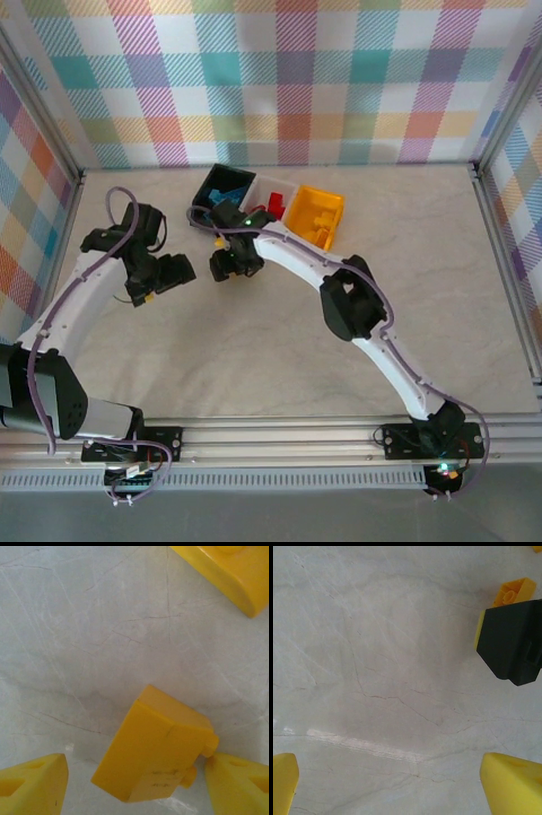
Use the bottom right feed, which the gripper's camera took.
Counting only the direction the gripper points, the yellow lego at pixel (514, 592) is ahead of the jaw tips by 150 mm.
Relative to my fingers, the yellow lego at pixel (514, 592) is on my right.
